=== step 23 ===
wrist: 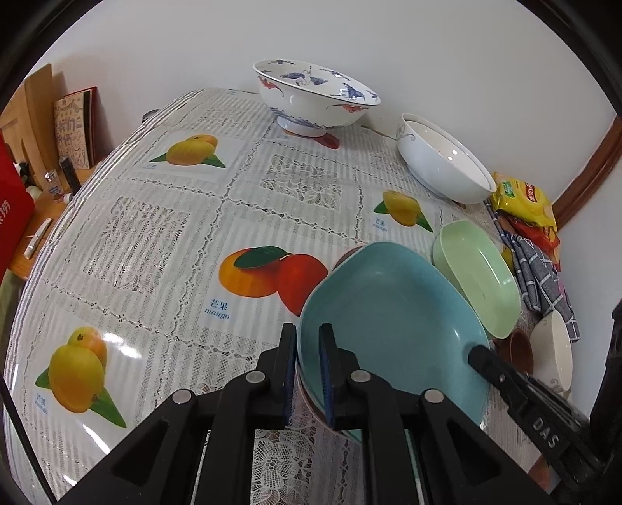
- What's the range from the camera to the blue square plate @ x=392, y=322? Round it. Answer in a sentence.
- The blue square plate @ x=392, y=322 has a depth from the camera of 0.17 m.
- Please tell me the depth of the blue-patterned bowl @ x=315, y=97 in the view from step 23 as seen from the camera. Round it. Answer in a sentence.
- The blue-patterned bowl @ x=315, y=97 in the view from step 23 appears at a camera distance of 0.21 m.
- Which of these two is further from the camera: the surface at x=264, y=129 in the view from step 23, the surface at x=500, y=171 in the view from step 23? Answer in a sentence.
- Out of the surface at x=264, y=129 in the view from step 23 and the surface at x=500, y=171 in the view from step 23, the one further from the camera is the surface at x=500, y=171 in the view from step 23.
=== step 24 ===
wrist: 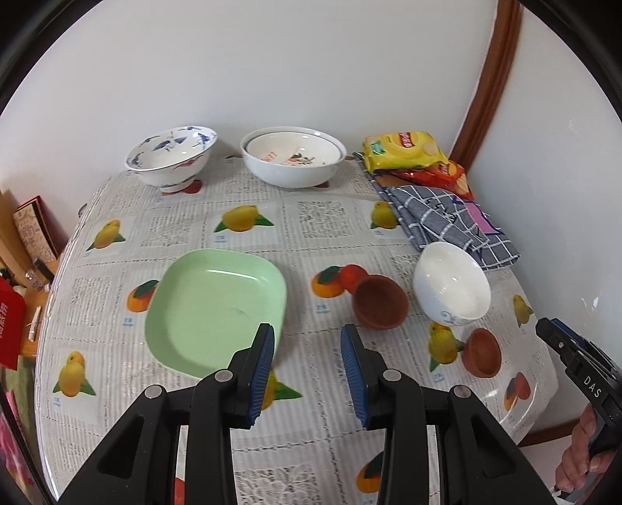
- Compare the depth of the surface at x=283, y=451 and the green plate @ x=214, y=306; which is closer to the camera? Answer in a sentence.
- For the surface at x=283, y=451 versus the green plate @ x=214, y=306, closer to the camera is the surface at x=283, y=451.
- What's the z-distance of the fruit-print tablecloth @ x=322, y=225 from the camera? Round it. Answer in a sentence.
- The fruit-print tablecloth @ x=322, y=225 lies at roughly 0.37 m from the camera.
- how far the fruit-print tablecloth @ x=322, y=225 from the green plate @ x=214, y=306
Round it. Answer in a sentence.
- A string stretched from the fruit-print tablecloth @ x=322, y=225 to the green plate @ x=214, y=306 would measure 0.21 m.
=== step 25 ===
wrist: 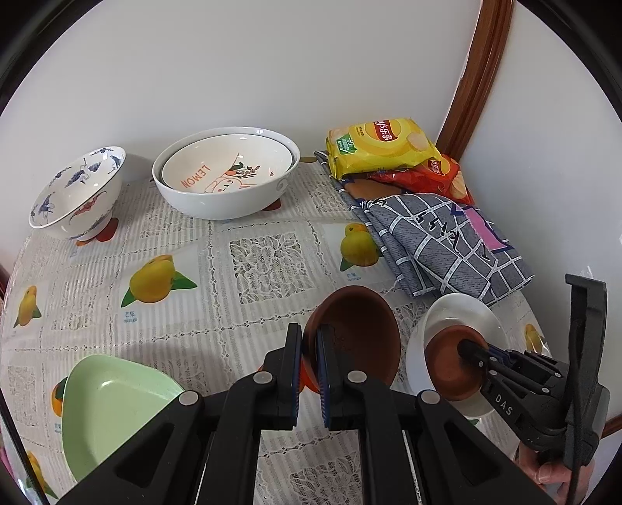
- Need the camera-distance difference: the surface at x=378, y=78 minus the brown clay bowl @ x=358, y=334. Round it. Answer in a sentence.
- With the brown clay bowl @ x=358, y=334 set to zero depth, the surface at x=378, y=78 sits at 0.18 m.
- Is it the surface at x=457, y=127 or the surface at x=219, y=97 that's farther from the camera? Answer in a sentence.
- As for the surface at x=457, y=127 and the surface at x=219, y=97, the farther away is the surface at x=457, y=127.
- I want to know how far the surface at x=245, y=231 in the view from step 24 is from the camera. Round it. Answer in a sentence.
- The image puts the surface at x=245, y=231 in the view from step 24 at a depth of 0.34 m.
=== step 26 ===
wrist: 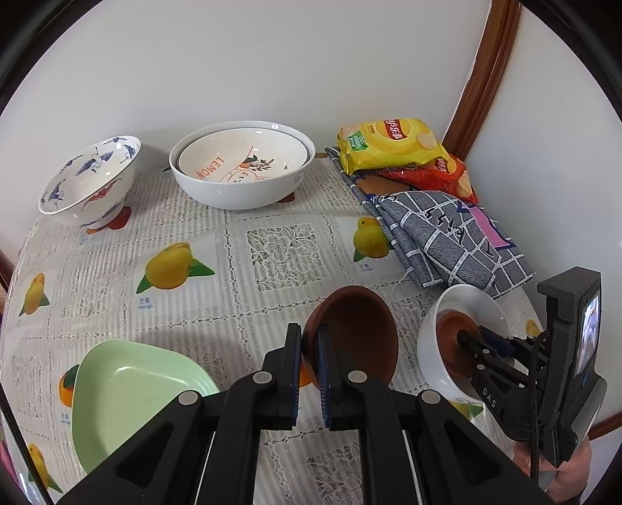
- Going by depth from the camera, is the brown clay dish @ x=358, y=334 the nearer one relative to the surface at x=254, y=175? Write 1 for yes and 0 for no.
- 1
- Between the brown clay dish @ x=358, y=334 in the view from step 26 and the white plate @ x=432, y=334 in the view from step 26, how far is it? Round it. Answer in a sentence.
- Going straight from the white plate @ x=432, y=334 in the view from step 26 to the brown clay dish @ x=358, y=334 in the view from step 26 covers 0.08 m.
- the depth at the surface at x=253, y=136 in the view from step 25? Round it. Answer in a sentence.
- The distance between the lens and the surface at x=253, y=136 in the view from step 25 is 0.33 m.
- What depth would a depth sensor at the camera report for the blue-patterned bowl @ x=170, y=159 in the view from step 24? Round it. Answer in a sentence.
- The range from the camera to the blue-patterned bowl @ x=170, y=159 in the view from step 24 is 0.41 m.
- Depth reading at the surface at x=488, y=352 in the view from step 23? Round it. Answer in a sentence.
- The image puts the surface at x=488, y=352 in the view from step 23 at a depth of 0.13 m.
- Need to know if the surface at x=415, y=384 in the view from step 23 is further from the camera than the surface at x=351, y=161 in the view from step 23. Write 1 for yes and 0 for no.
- 0
